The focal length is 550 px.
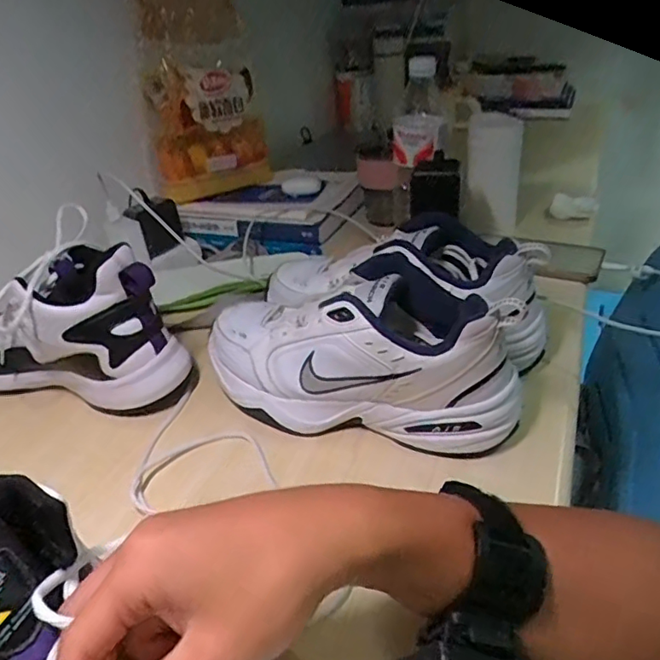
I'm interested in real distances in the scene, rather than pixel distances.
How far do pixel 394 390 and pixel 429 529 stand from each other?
16.3cm

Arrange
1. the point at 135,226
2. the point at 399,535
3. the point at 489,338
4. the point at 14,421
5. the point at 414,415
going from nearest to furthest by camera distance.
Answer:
the point at 399,535 < the point at 489,338 < the point at 414,415 < the point at 14,421 < the point at 135,226

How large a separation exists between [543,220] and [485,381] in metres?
0.42

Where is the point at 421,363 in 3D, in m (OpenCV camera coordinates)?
(0.063, 0.023, 0.375)

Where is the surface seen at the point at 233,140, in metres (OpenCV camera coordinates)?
(-0.145, -0.285, 0.822)

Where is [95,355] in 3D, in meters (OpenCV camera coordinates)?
(-0.197, 0.021, 0.460)

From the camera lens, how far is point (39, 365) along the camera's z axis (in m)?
0.50

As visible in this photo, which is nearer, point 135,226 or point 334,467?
point 334,467

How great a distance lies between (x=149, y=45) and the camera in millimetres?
729

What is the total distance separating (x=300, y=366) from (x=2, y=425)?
0.30 meters

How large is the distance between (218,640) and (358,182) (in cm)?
68.4

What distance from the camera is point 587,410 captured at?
0.62 meters

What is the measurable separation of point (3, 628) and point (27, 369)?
319mm

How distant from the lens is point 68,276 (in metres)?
0.48

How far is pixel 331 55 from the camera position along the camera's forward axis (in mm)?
1145

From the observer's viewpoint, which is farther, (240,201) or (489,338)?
(240,201)

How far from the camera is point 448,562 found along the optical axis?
0.24 metres

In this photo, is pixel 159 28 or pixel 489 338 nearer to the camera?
pixel 489 338

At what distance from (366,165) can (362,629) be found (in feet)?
1.98

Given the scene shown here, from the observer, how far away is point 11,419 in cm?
51.7

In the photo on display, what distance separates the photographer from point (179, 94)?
75.3cm

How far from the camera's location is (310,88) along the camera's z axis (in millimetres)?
1229

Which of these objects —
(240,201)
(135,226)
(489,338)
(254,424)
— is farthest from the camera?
(240,201)
